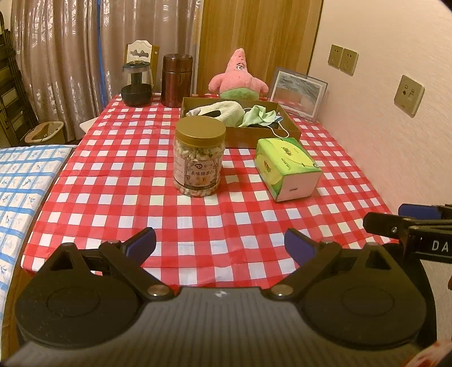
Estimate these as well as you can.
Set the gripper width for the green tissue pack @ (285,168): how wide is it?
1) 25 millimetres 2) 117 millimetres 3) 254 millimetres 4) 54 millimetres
2
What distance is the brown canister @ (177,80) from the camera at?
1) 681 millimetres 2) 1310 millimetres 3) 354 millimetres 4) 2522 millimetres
1
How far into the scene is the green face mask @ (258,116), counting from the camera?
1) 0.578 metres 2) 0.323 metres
1
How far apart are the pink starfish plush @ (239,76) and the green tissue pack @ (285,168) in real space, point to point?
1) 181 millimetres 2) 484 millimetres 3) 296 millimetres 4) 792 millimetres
2
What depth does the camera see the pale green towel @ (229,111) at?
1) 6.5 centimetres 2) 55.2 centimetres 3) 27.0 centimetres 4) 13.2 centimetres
2
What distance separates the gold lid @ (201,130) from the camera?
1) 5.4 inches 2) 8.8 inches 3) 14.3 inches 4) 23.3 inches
3
